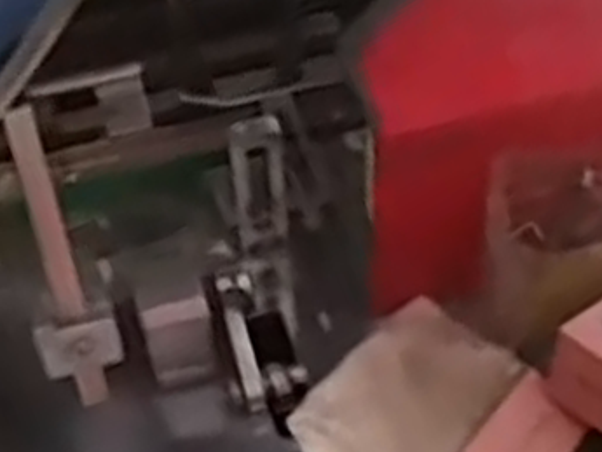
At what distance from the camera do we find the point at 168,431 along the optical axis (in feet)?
2.445

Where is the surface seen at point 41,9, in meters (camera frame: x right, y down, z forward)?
(-0.080, -0.067, 0.414)

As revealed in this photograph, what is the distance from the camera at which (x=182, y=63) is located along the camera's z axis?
0.827 meters

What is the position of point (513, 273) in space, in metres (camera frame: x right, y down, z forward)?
(0.110, 0.024, 0.654)

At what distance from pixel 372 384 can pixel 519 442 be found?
0.426 feet

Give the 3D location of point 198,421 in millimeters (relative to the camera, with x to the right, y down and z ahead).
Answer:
(-59, 114, 743)

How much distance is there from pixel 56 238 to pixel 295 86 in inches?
8.47

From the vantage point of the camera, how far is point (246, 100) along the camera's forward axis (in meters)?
0.782

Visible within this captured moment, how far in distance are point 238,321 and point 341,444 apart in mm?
87

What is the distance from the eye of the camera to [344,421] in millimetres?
689

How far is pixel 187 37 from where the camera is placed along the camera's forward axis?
2.503 ft

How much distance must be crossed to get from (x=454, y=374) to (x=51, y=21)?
33.4 centimetres

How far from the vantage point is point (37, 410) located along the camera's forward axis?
74.6 centimetres

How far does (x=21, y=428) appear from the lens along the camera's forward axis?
0.744 meters

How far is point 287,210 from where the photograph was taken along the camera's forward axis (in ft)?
2.496

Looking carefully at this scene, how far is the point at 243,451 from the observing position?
2.422 ft
